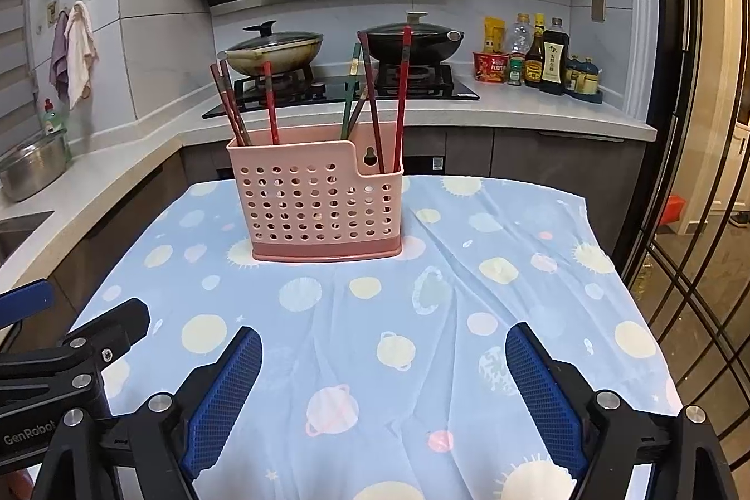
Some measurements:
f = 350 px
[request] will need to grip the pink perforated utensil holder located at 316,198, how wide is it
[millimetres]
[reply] ~179 millimetres
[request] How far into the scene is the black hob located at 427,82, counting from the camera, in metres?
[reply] ~0.954 metres
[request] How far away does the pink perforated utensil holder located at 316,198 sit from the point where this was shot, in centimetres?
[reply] ~36.0 centimetres
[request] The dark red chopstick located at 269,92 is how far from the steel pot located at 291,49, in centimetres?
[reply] ~63.9 centimetres
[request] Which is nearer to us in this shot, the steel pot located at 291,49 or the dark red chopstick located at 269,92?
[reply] the dark red chopstick
